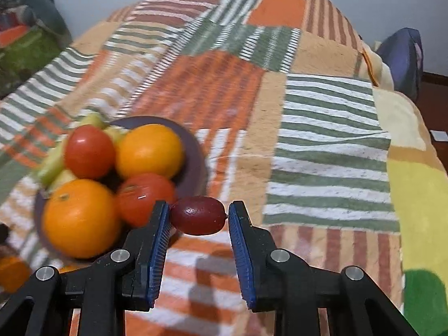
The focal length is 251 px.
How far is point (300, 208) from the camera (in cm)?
20.2
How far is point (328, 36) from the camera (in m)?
0.406
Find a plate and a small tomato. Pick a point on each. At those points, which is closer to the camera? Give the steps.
Plate: at (196, 159), depth: about 23.8 cm
Small tomato: at (146, 198), depth: about 17.7 cm
Compare the depths: 17.7 < 23.8
Closer: small tomato
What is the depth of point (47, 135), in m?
0.350
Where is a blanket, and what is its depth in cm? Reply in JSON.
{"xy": [325, 139], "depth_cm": 24.1}
